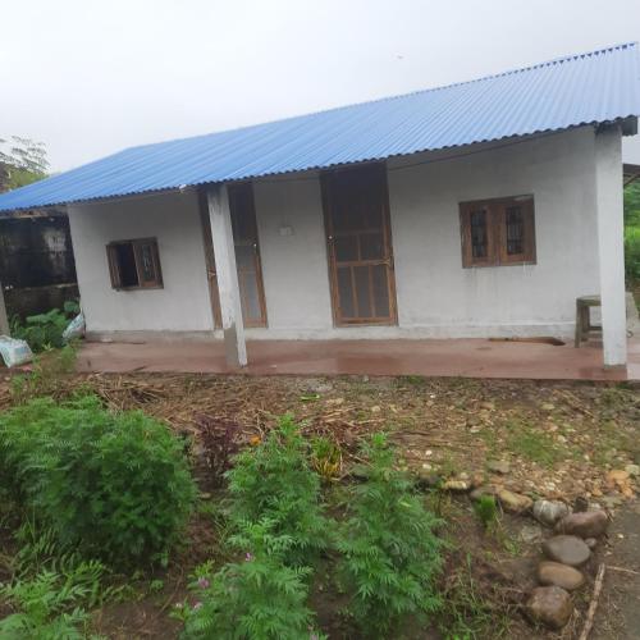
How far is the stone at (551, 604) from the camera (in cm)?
249.0
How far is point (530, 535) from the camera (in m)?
3.178
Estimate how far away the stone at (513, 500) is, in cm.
339.6
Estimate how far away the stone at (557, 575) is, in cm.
270.9
